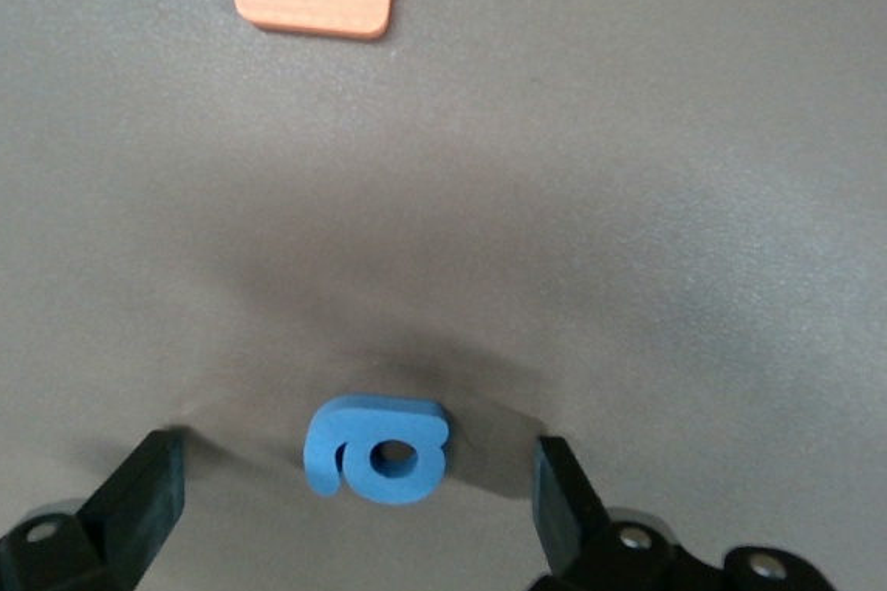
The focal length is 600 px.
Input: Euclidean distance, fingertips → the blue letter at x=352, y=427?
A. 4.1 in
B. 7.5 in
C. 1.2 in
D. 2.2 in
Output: C. 1.2 in
